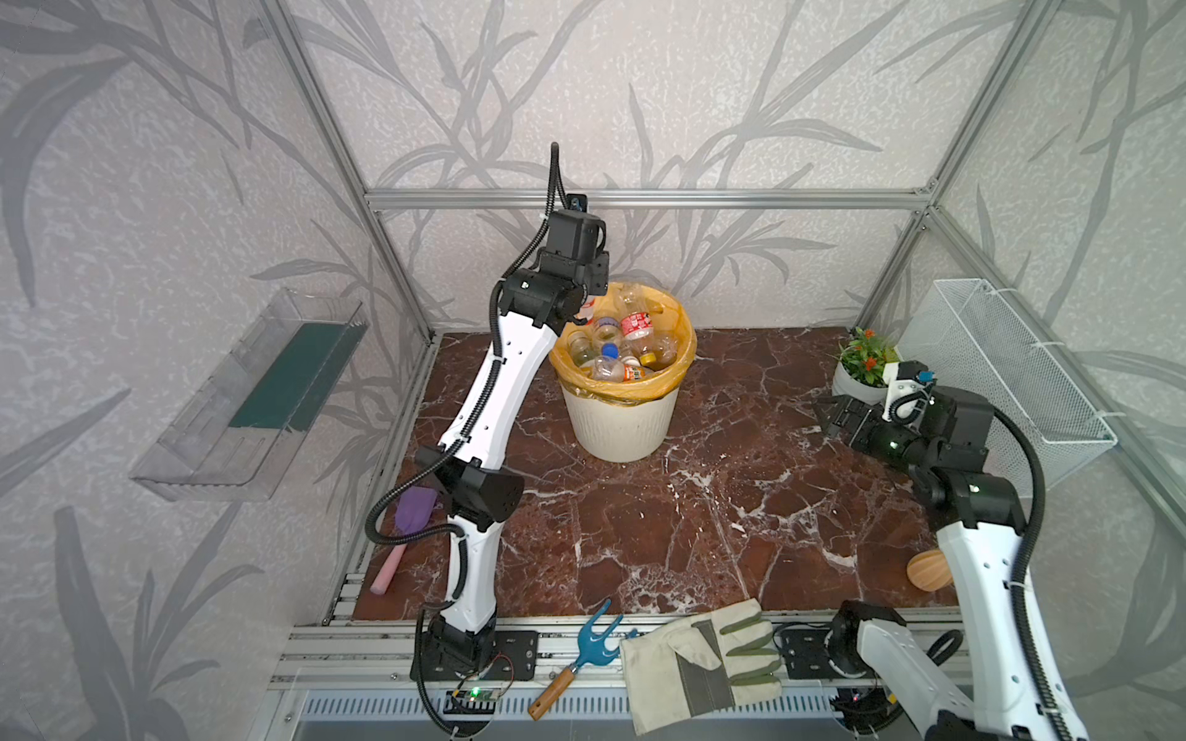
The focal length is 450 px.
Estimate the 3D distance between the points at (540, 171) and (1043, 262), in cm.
90.5
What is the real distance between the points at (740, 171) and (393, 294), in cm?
85.5
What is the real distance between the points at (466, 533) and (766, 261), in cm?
90.6
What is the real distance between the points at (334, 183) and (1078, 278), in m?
1.288
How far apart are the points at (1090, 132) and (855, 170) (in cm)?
34.8
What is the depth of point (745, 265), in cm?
112.5
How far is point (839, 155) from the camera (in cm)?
91.8
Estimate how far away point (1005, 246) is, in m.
0.809
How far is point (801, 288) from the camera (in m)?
1.172
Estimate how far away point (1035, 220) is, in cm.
75.1
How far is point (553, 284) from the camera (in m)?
0.542
